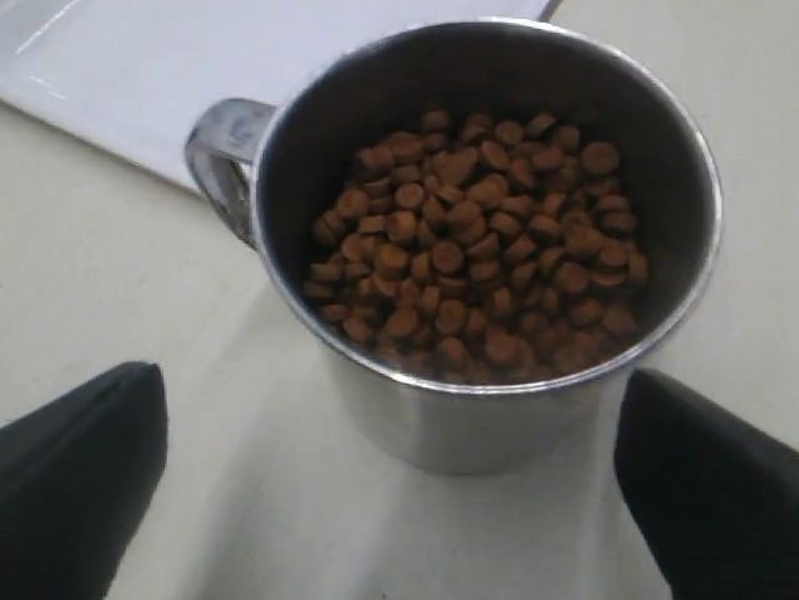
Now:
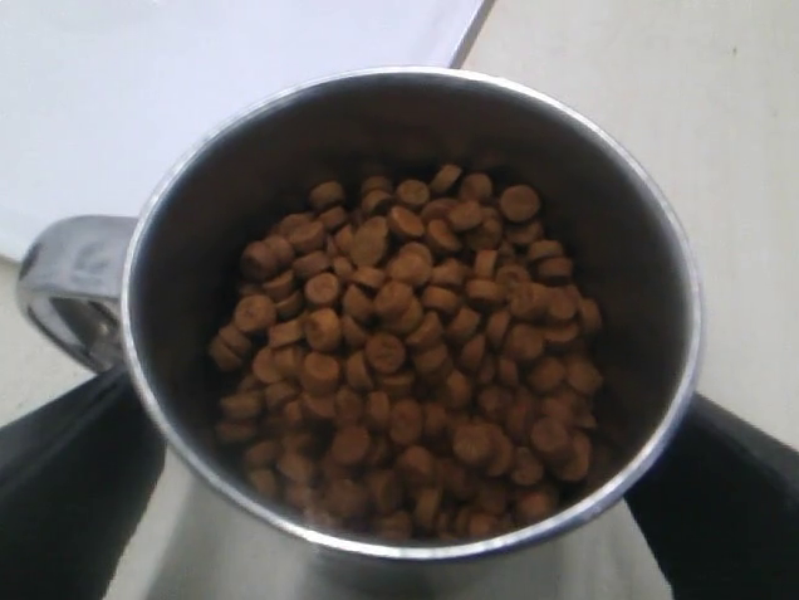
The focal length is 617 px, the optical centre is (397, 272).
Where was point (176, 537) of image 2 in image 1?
[268, 396]
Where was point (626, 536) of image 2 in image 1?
hidden
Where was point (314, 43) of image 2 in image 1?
out of view
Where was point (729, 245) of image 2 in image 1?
[788, 201]
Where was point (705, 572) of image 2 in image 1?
on the gripper
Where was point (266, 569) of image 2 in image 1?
[337, 428]
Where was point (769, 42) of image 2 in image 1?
out of view
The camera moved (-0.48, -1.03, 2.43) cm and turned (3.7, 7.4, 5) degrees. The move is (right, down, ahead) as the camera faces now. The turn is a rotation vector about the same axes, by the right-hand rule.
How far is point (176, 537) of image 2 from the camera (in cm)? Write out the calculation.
Match in image 1: (268, 396)
Lens distortion: small
With the camera's turn undone = (268, 396) rotated by (-3.7, -7.4, -5) degrees = (193, 458)
Disparity in y = 458 − 537 = -79 px
Pixels from centre = 458 − 272 = 186 px
Depth = (focal length × move down − pixels from centre × move ahead) / disparity = (617 × (-1.03) − 186 × 2.43) / (-79) = (-635.51 − 451.98) / (-79) = -1087.49 / (-79) = 13.8 cm
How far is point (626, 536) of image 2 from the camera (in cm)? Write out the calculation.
Match in image 1: hidden, so can't triangulate
Estimated depth ≈ 14.3 cm
